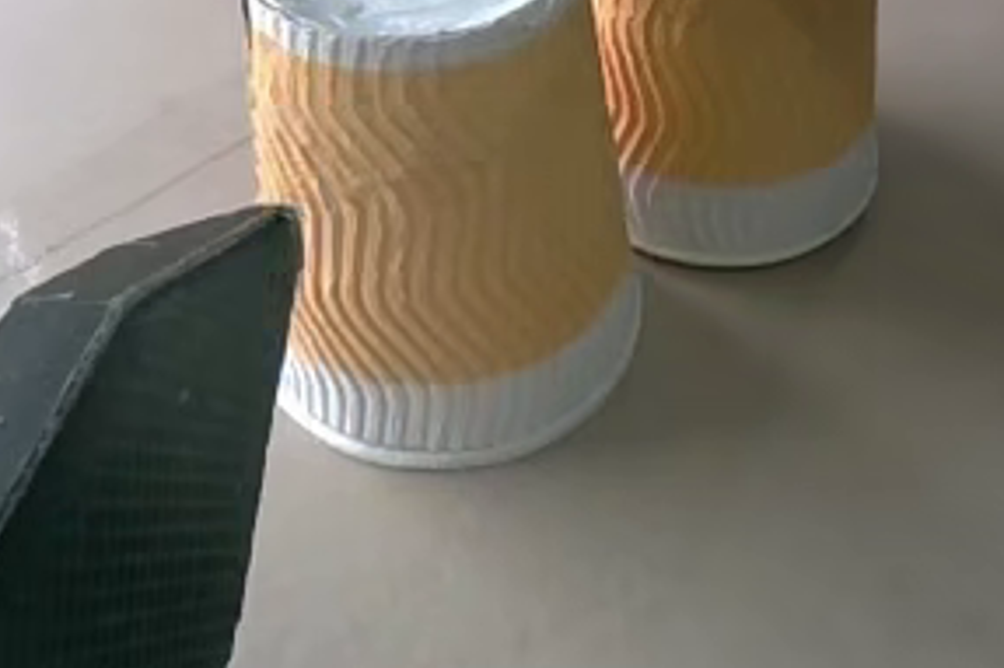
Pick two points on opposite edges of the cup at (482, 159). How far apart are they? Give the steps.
Actual size ≈ 5.8 cm
Edge pixels: (261, 183), (609, 146)
Size in pixels = √((609 - 261)² + (183 - 146)²) = 350 px
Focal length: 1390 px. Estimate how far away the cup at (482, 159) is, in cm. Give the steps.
Distance = focal length × actual size / size in pixels = 1390 × 5.8 / 350 = 23.0 cm
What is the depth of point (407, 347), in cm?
23.4
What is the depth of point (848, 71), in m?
0.272
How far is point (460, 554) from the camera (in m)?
0.235
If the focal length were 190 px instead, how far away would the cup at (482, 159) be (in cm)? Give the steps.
Distance = focal length × actual size / size in pixels = 190 × 5.8 / 350 = 3.1 cm
